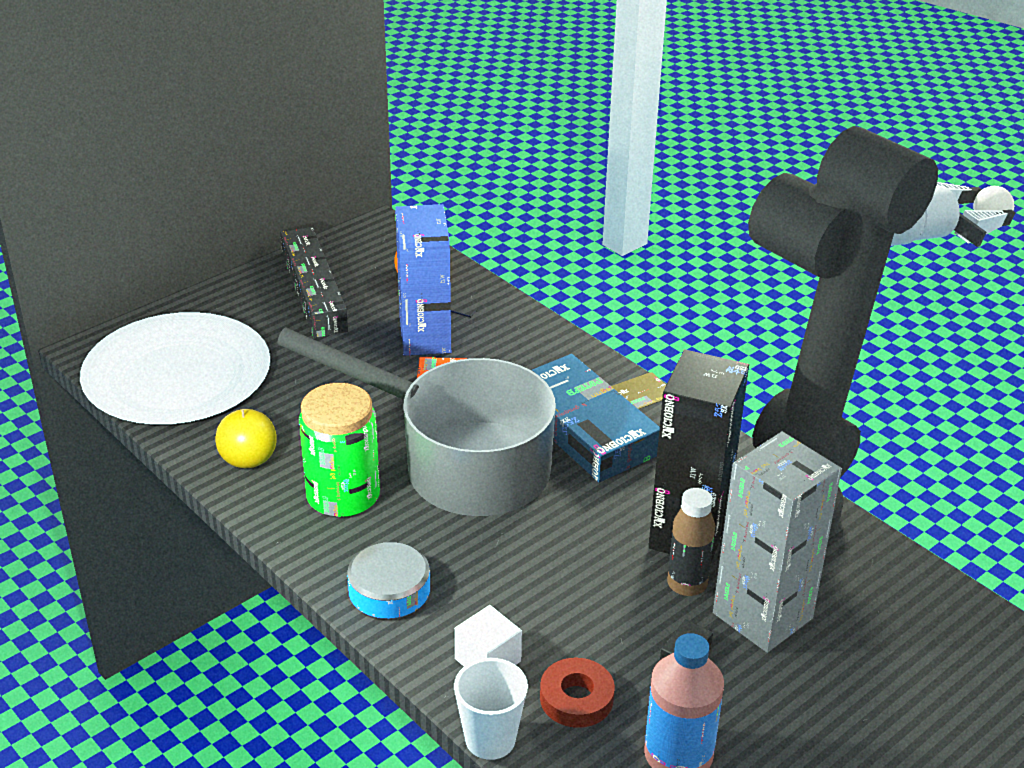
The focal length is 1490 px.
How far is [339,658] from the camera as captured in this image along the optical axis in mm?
2311

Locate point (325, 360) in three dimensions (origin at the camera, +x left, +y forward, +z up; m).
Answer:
(0.214, 1.713, 0.027)

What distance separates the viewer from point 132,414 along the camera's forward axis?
177.4 centimetres

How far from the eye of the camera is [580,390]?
1780 mm

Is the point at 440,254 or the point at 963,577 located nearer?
the point at 963,577

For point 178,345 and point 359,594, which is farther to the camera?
point 178,345

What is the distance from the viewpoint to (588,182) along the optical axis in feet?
11.451

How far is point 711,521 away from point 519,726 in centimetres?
28.7

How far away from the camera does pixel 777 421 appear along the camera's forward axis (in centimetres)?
158.4

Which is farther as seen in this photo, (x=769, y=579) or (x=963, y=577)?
(x=963, y=577)

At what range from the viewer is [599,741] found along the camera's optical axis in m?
1.415

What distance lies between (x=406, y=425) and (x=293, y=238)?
49.7 centimetres

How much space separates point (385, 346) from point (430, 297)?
0.108 meters

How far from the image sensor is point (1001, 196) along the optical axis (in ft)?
5.338

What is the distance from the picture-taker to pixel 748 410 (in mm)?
2815

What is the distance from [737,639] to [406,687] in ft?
1.115

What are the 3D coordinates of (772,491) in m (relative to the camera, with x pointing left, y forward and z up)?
(-0.244, 1.397, -0.101)
